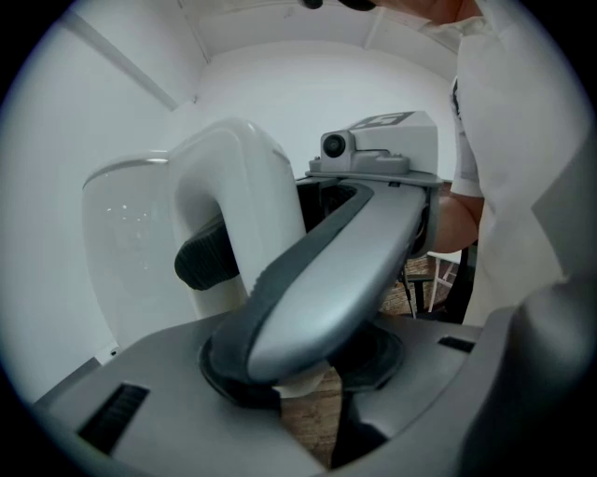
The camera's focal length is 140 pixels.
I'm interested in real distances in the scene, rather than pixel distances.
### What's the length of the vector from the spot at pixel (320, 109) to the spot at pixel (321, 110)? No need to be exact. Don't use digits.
One centimetre.

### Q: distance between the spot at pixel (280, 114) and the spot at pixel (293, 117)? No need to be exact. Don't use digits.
Ten centimetres.

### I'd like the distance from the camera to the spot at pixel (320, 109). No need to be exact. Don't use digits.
Eighty-two centimetres.

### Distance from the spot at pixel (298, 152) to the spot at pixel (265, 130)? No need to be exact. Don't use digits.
Twenty-nine centimetres.

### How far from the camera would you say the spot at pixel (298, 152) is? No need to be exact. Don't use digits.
Eighty-five centimetres.

